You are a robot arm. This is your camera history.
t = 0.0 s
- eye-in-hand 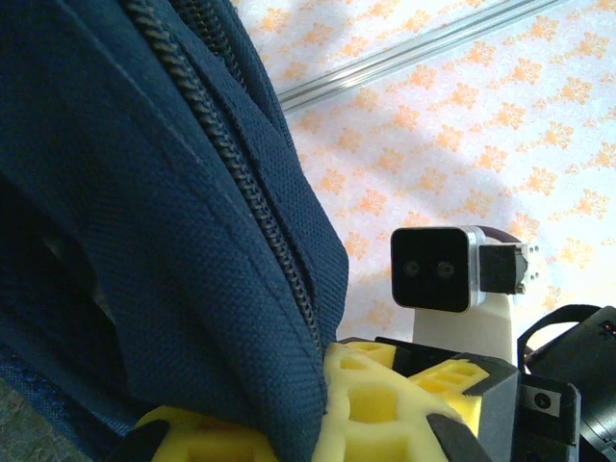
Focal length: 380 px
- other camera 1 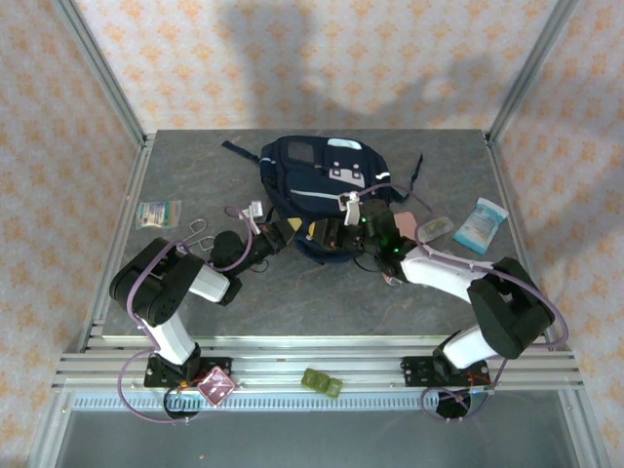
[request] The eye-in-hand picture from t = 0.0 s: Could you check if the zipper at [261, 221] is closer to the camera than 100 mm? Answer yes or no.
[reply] Yes
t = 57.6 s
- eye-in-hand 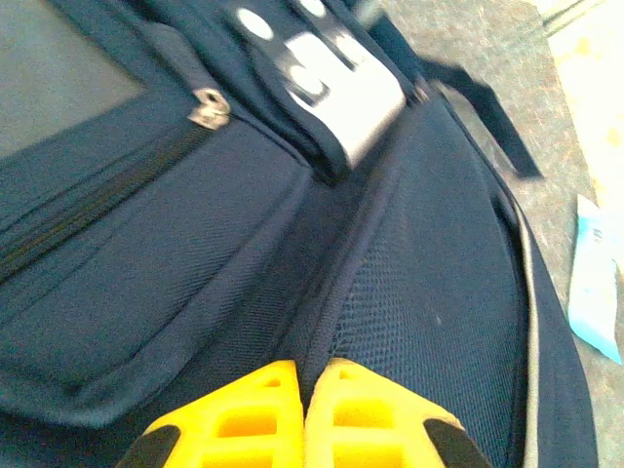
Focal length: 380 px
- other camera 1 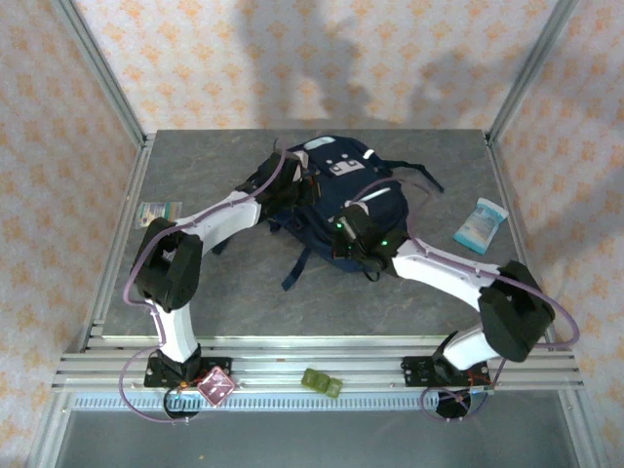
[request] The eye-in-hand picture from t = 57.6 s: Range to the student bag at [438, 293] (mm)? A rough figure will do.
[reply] 139 mm
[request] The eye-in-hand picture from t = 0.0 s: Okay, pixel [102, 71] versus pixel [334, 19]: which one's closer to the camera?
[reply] Pixel [102, 71]
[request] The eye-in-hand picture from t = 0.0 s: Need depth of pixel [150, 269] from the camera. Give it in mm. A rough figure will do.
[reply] 62 mm
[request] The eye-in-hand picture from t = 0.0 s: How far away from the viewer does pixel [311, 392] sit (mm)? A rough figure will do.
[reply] 64 mm
